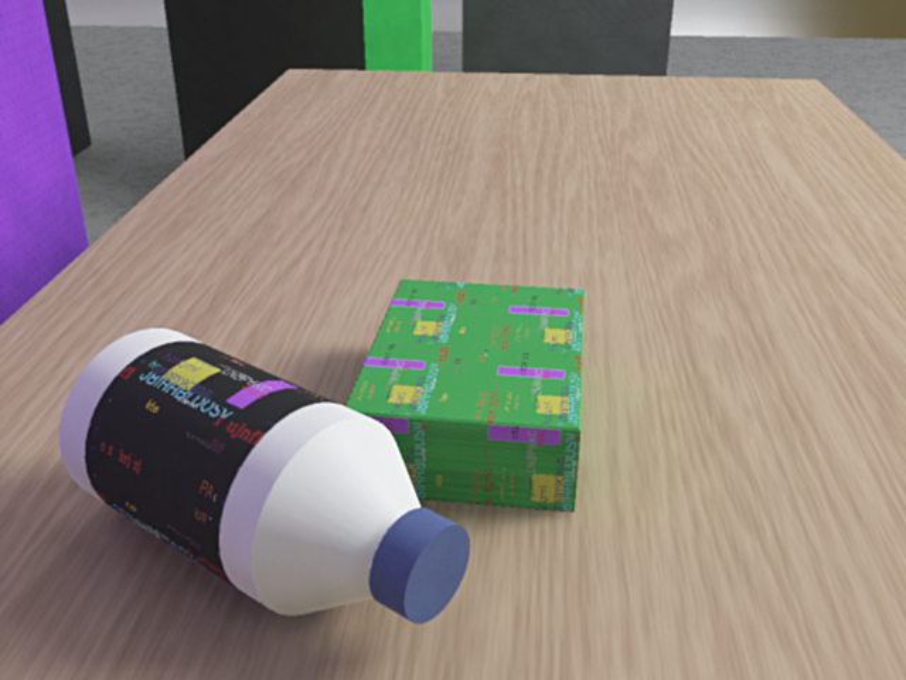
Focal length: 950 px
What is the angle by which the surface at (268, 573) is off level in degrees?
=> 89
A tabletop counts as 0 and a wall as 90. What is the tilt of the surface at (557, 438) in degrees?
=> 90
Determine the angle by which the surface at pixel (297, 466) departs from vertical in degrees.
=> 48
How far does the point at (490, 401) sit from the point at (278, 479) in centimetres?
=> 10.1
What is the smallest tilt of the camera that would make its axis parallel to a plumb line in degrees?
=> 62
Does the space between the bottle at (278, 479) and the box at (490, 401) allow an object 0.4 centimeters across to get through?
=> yes
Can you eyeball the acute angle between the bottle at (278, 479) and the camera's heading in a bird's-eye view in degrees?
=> 52
